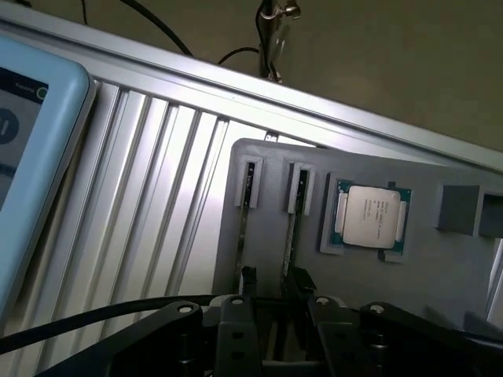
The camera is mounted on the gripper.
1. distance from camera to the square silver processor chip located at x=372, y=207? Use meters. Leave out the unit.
0.218
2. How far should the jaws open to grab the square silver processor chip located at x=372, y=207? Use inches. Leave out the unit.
1.5
